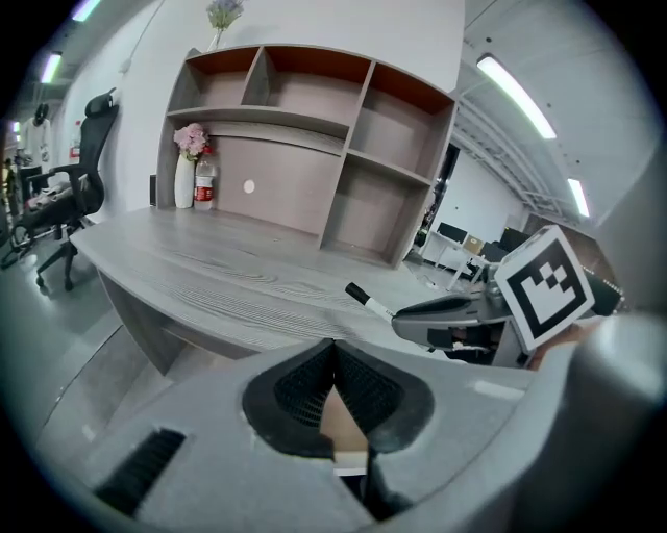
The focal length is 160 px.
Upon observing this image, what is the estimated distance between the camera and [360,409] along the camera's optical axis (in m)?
0.071

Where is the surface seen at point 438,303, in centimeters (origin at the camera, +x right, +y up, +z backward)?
(12.3, -4.6, -16.4)

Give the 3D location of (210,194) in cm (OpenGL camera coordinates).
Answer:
(-45.7, 26.1, -46.5)

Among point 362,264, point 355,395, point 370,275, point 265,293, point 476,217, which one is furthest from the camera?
point 476,217

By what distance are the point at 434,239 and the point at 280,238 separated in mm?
3775

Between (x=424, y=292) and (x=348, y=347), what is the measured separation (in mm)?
389

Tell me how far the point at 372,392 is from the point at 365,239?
54.3cm

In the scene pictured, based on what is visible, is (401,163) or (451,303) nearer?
(451,303)

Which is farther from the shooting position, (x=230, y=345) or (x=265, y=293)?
(x=265, y=293)

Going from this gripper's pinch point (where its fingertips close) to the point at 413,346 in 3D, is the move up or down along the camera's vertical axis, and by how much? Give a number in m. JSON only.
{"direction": "down", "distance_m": 0.075}

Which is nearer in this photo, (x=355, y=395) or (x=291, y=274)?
(x=355, y=395)

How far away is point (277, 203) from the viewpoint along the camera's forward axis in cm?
52.0

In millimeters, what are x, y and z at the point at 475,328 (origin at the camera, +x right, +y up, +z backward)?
(126, -57, -106)

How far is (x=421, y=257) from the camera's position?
10.522ft

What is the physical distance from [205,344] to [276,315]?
0.098 meters

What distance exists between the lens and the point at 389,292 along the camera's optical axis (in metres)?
0.346

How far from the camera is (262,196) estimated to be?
50.8 cm

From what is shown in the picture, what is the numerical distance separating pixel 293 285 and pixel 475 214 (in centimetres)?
471.1

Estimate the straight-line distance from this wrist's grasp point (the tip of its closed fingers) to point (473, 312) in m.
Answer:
0.122

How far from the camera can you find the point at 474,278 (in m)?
2.375

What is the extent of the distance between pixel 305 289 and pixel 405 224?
387 mm

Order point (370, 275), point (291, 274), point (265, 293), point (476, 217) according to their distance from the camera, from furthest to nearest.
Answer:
point (476, 217) > point (370, 275) > point (291, 274) > point (265, 293)

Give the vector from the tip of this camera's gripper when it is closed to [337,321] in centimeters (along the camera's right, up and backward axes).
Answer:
(-0.3, -3.1, -11.7)

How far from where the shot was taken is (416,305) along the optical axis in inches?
7.15

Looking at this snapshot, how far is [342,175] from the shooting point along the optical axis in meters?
0.476

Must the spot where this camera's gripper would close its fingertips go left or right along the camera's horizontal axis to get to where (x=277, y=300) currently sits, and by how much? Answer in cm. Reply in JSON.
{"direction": "left", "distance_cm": 9.3}

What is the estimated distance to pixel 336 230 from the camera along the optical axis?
1.835 feet
